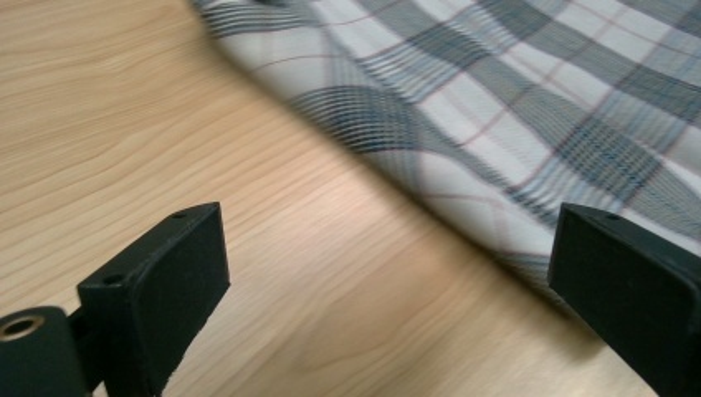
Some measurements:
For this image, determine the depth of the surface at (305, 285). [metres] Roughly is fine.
0.13

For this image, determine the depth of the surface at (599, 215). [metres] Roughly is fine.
0.08

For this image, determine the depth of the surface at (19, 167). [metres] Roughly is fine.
0.15

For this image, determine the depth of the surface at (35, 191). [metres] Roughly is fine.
0.15

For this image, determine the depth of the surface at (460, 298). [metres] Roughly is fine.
0.13

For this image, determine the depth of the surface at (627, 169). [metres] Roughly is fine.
0.17

